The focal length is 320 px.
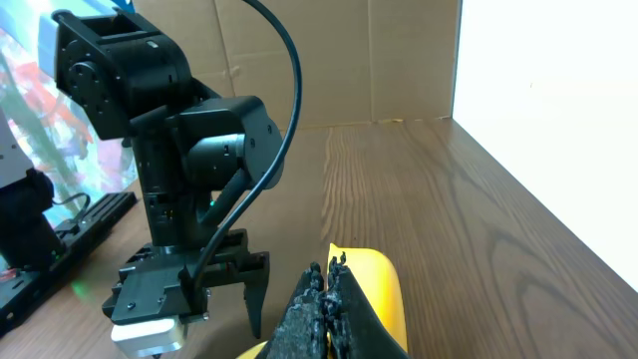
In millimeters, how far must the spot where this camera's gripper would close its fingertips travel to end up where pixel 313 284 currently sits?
11

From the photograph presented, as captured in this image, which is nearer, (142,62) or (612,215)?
(142,62)

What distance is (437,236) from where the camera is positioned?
47.7 centimetres

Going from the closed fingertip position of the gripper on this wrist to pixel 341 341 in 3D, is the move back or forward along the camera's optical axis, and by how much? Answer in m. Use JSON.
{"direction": "back", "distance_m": 0.034}

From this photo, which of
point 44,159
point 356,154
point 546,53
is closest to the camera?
point 546,53

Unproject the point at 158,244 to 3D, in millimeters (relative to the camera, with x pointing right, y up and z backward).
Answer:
(-134, -57, -273)

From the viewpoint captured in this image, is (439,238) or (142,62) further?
(439,238)

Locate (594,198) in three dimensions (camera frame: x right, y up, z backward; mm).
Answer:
(355, -27, -408)

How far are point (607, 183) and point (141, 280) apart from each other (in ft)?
1.671

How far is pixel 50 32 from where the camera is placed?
21.6 cm

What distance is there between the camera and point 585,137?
16.45 inches

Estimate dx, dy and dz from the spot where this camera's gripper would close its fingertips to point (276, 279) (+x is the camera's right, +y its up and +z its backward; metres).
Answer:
(-0.052, -0.101, -0.335)

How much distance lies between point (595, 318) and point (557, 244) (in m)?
0.121

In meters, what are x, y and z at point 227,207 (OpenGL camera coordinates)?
(-0.064, -0.022, -0.236)

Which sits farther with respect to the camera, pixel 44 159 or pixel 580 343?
pixel 44 159

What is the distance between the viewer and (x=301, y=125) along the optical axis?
97.5 centimetres

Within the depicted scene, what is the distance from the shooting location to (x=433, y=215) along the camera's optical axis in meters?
0.526

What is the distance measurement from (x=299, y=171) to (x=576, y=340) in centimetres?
53.0

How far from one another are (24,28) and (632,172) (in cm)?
57.4

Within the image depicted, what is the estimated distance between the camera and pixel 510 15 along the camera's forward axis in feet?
1.907

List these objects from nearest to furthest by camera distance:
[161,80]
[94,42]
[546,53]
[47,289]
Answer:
[94,42] → [161,80] → [47,289] → [546,53]

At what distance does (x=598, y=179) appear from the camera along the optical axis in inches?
15.77

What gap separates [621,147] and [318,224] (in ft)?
1.309

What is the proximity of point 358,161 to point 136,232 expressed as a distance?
18.41 inches

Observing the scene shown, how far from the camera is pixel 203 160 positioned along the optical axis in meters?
0.238

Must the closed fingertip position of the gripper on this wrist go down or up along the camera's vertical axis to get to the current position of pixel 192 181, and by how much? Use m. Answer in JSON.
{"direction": "up", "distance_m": 0.032}

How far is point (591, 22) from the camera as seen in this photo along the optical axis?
39.9 cm
